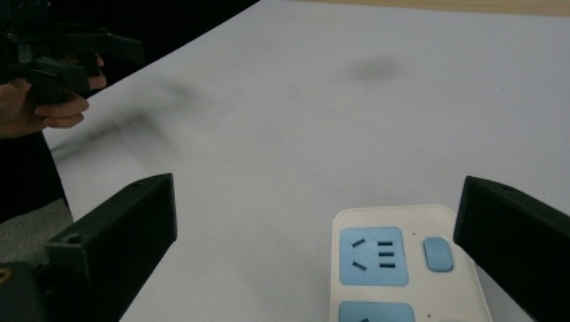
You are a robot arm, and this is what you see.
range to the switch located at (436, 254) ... 14.8 centimeters
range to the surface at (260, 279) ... 19.8 centimeters
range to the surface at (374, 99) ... 29.5 centimeters
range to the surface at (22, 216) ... 146.0 centimeters
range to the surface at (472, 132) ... 23.2 centimeters
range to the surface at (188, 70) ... 49.1 centimeters
